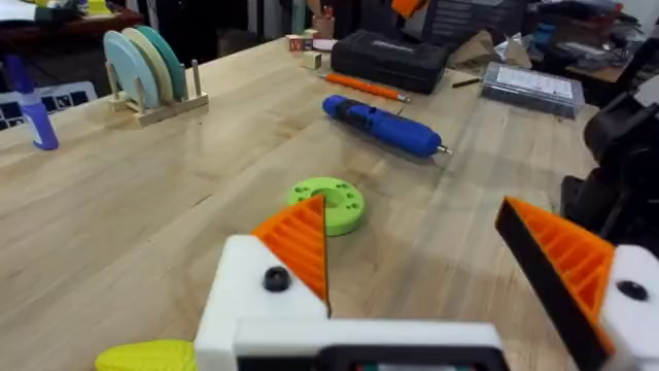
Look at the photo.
Need the farther of the point at (235, 217) and the point at (65, 105) from the camera.
=> The point at (65, 105).
Roughly how much farther back than the point at (269, 343) is the point at (349, 276) (centimetres)? Roughly is fine. Spell it out.
=> Twenty-seven centimetres.
Not the pixel distance, the real one: how far is the point at (27, 225) from the point at (547, 54) (centimetres)? Roughly is fine. Spell it out.
=> One hundred fifty-eight centimetres.
